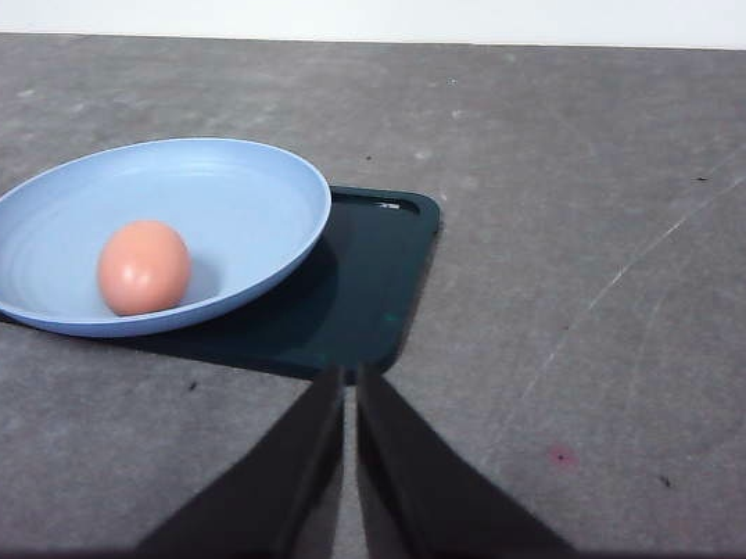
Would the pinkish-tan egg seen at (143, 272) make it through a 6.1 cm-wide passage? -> yes
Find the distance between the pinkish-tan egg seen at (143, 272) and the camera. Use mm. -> 291
